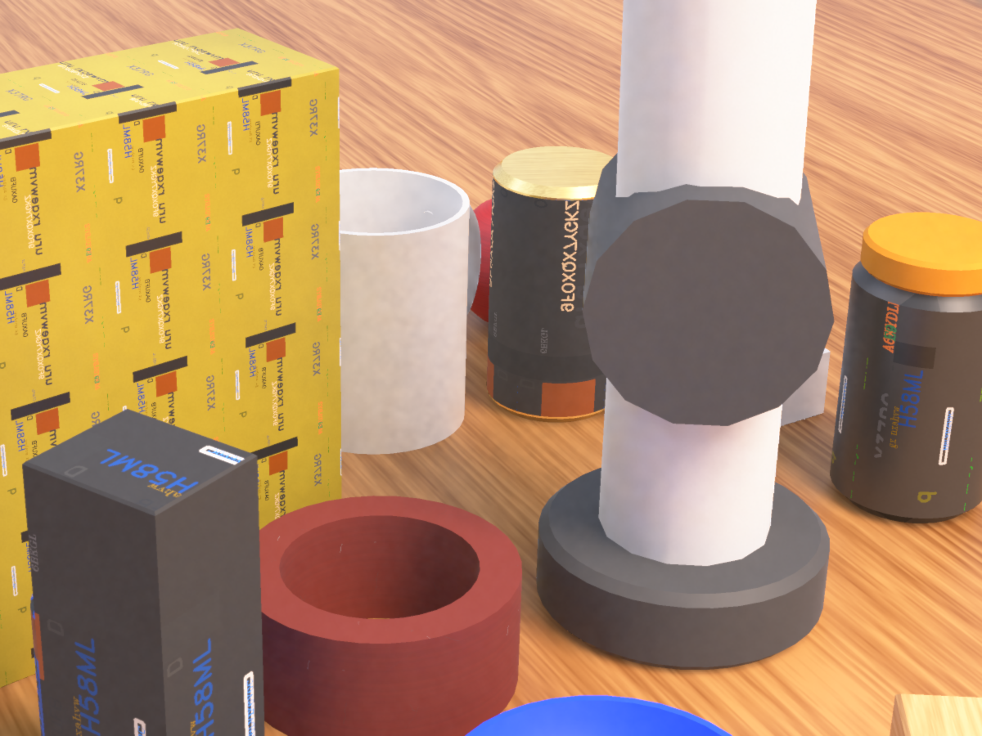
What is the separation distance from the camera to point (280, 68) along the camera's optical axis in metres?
0.762

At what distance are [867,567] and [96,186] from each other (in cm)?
36.8

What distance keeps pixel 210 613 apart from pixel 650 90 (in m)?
0.277

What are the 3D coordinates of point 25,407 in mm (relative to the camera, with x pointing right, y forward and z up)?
(-169, 724, -14)

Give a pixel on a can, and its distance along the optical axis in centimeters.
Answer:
[542, 285], 94.2 centimeters

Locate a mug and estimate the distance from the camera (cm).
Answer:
[403, 307], 91.2 cm

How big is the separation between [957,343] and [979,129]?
594 mm

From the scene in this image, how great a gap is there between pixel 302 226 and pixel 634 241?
0.463 feet

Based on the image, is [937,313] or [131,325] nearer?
[131,325]

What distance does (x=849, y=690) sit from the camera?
2.543ft

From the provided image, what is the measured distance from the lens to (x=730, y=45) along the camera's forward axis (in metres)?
0.699

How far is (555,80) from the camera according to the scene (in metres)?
1.484

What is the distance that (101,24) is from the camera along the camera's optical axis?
5.211 feet

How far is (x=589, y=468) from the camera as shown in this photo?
36.80 inches

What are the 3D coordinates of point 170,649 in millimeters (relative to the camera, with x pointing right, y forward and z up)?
(-85, 530, -75)

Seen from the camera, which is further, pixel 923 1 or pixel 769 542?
pixel 923 1

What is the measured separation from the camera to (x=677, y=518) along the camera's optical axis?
781 millimetres

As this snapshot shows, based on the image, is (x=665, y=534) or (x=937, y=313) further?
(x=937, y=313)

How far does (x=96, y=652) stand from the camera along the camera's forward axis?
54.3 cm
